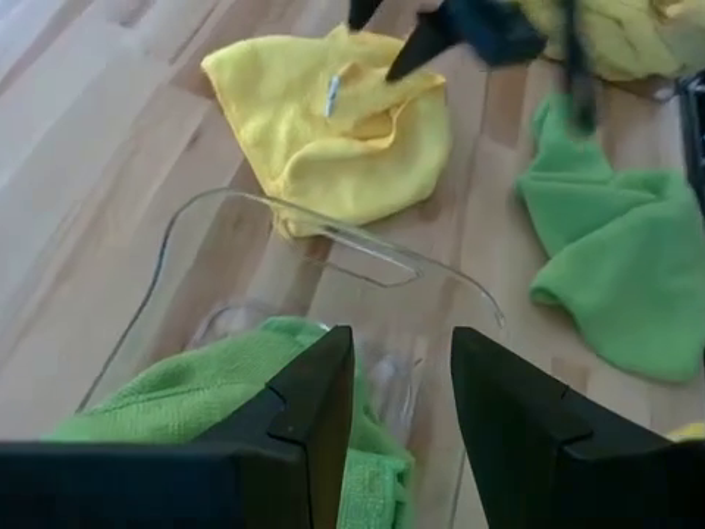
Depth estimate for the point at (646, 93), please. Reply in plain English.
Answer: Looking through the camera, the point at (646, 93) is about 52.3 centimeters away.
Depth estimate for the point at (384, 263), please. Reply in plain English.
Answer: Looking through the camera, the point at (384, 263) is about 35.8 centimeters away.
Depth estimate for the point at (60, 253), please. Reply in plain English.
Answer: Looking through the camera, the point at (60, 253) is about 31.3 centimeters away.
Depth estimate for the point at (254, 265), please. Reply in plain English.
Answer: Looking through the camera, the point at (254, 265) is about 33.6 centimeters away.
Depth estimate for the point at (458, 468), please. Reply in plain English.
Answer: Looking through the camera, the point at (458, 468) is about 30.1 centimeters away.
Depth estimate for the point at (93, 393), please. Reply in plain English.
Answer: Looking through the camera, the point at (93, 393) is about 28.0 centimeters away.
